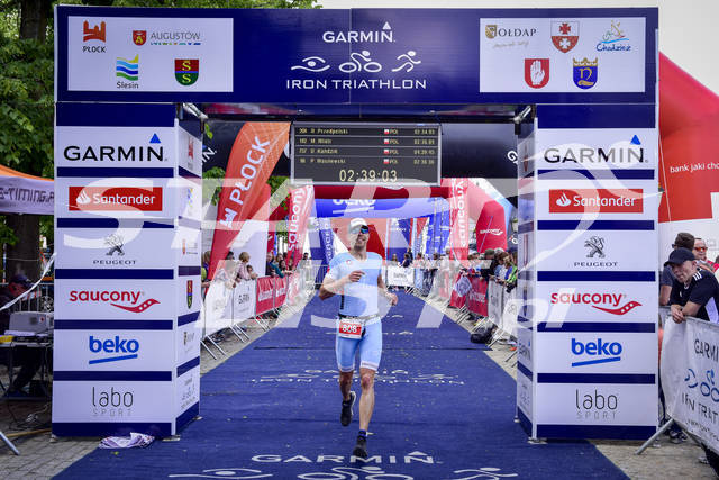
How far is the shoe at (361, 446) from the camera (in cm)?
652.0
